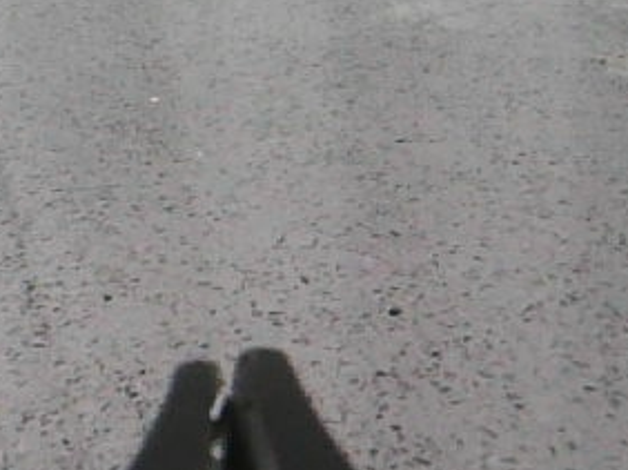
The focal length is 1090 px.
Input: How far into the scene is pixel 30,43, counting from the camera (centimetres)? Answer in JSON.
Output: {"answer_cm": 45.2}
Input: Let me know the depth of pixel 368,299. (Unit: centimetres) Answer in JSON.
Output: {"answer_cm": 28.3}
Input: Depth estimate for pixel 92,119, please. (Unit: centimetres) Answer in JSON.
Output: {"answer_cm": 38.3}
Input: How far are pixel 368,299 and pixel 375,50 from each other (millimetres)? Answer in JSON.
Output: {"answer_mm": 171}
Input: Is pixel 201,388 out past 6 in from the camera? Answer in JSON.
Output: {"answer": false}
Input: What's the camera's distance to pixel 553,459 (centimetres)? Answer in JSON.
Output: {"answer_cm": 23.3}
